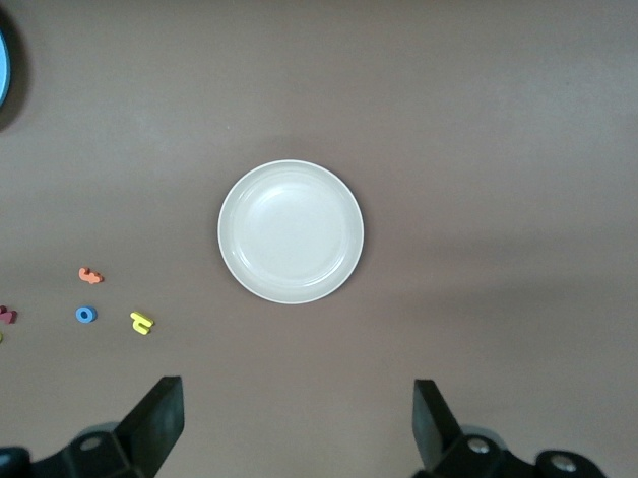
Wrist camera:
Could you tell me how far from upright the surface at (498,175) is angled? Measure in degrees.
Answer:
90 deg
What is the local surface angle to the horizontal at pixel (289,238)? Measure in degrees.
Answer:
1 deg
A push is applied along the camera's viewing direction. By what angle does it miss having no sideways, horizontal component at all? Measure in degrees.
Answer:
10 deg
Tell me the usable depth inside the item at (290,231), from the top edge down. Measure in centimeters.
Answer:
2 cm
